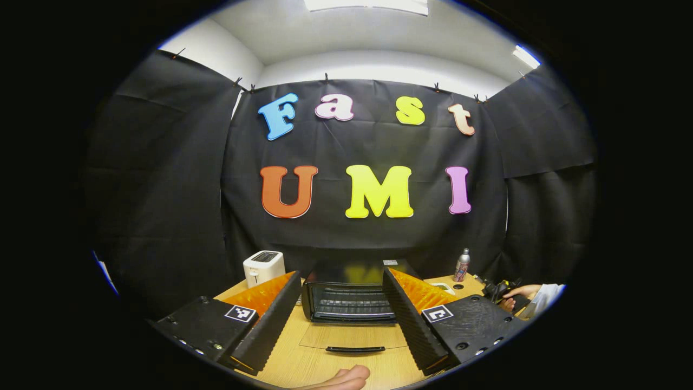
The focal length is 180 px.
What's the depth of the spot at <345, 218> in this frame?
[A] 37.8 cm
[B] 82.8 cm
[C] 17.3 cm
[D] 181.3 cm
[B]
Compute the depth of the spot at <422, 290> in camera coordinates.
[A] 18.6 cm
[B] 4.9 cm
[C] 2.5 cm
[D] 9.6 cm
[D]
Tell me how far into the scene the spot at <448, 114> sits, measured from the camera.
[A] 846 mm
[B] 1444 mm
[A]
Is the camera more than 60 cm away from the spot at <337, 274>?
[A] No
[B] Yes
[A]
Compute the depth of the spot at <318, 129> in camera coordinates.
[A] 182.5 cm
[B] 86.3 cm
[B]
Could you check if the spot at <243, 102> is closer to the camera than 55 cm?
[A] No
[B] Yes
[A]
